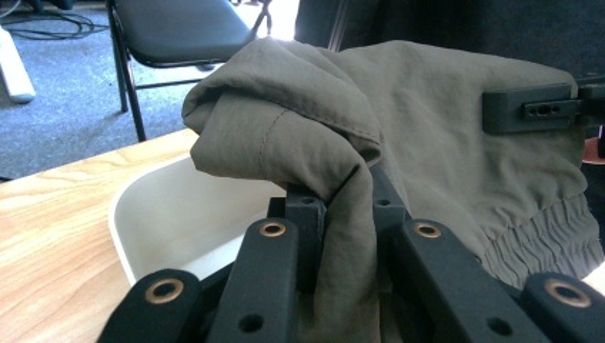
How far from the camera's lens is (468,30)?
3.526 feet

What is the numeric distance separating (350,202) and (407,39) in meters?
1.39

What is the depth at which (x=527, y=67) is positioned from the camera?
0.18 meters

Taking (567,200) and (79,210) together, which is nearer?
(567,200)

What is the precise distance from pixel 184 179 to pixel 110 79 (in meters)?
1.41

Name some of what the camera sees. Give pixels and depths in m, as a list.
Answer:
- tub (171, 220): 0.238 m
- garment (307, 135): 0.087 m

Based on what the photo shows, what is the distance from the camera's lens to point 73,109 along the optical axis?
3.885 feet

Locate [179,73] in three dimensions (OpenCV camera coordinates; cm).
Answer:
(-59.0, -46.8, 147.3)

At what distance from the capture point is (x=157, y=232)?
9.08 inches

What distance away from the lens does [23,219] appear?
25.4cm

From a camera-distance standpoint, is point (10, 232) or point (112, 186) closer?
point (10, 232)

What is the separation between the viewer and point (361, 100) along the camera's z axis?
0.319 ft

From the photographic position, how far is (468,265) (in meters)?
0.06

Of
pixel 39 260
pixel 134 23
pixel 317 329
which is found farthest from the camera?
pixel 134 23

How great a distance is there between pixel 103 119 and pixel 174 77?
385 mm

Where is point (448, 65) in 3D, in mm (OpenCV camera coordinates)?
(88, -64, 186)

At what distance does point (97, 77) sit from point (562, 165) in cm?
161.3

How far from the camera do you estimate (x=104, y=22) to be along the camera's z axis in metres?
1.62
